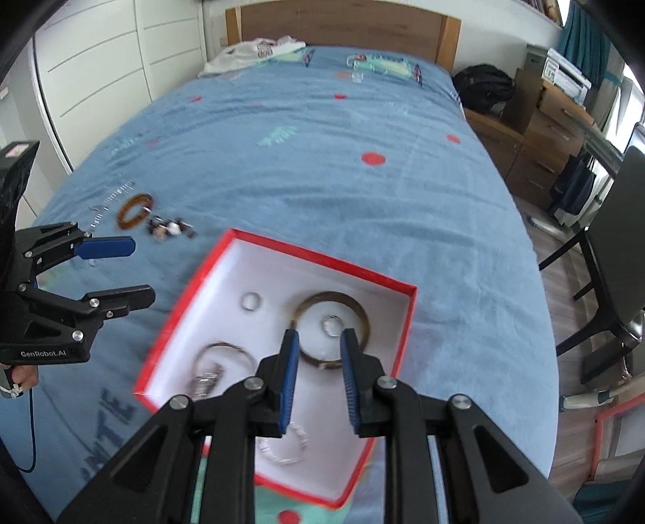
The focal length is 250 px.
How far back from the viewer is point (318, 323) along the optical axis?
0.237 m

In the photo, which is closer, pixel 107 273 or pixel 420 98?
pixel 107 273

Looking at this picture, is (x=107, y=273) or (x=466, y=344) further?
(x=107, y=273)

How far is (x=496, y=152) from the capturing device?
41.64 inches

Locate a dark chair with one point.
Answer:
(612, 258)

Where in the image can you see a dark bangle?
(358, 310)

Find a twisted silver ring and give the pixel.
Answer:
[284, 446]

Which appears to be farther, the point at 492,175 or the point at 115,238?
the point at 492,175

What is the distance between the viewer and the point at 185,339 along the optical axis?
0.735 ft

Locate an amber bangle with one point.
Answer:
(134, 210)

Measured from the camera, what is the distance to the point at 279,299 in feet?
0.826

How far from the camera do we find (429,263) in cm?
27.4

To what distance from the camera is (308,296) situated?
0.828ft

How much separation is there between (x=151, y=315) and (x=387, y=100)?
822 millimetres

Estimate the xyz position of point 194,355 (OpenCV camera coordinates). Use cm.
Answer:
(-12.6, 8.4, 21.8)

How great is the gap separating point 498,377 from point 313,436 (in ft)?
0.654

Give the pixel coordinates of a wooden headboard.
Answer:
[343,24]

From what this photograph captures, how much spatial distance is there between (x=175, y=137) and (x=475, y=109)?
1456 mm

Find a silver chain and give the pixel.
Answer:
(121, 192)

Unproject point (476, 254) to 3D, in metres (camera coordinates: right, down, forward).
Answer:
(0.210, -0.024, 0.283)

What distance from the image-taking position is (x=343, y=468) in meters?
0.160

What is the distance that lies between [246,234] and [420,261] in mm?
200

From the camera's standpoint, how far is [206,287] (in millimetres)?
244
